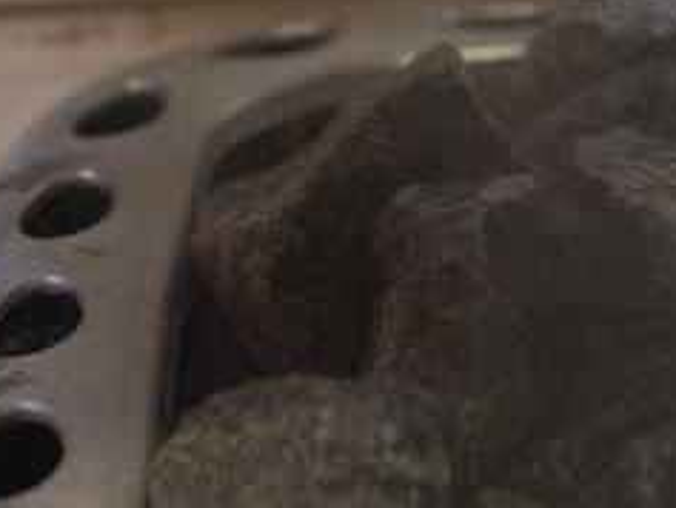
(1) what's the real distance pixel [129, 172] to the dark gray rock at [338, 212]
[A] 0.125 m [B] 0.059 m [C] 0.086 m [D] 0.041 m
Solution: A
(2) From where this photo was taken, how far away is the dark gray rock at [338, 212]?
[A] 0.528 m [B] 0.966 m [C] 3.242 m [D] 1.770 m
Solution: A
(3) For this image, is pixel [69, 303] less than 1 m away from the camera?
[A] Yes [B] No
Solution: A
